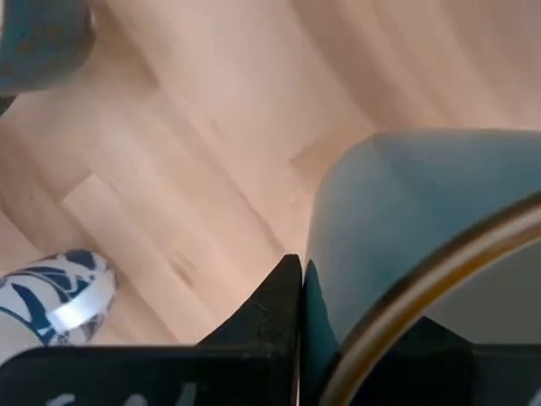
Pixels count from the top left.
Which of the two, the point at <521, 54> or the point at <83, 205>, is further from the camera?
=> point at <83, 205>
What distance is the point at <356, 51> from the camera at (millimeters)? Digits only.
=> 266
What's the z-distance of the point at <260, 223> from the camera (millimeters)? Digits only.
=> 307
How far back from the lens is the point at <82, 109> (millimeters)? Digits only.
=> 294
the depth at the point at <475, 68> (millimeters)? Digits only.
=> 263
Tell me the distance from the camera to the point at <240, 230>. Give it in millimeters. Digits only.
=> 310
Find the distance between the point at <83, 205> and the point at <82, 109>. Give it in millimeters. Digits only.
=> 80
